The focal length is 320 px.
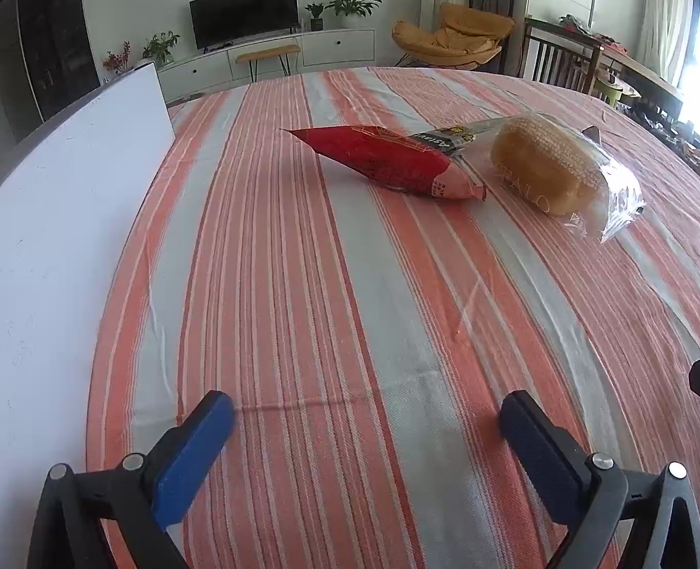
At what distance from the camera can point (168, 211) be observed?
204mm

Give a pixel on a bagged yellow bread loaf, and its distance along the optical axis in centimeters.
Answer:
[551, 171], 15.8 centimeters

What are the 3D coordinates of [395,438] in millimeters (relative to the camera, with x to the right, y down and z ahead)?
(16, 56, 105)

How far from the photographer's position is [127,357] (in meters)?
0.13

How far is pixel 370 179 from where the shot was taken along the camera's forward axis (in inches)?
8.17

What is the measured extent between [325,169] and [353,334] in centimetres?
13.8

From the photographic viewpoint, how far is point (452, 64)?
145.4 cm

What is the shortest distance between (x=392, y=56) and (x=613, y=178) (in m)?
2.78

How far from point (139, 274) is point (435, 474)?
7.50 inches

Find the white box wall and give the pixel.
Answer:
(48, 227)

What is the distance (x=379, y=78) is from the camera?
38.9cm

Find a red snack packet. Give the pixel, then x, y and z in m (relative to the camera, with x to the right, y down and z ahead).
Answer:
(392,163), at (0.025, -0.075, 0.184)

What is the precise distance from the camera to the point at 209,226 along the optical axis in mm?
186

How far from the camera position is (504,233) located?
0.17m

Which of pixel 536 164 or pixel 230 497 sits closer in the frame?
pixel 230 497

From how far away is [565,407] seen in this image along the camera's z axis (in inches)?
4.09

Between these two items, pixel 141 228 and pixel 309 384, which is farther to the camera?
pixel 141 228

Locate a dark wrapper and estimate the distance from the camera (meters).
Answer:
[443, 138], 0.221 meters

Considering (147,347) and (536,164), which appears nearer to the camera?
(147,347)

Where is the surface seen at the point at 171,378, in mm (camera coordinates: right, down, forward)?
(-81, 41, 122)

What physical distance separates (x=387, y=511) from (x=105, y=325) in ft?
0.57
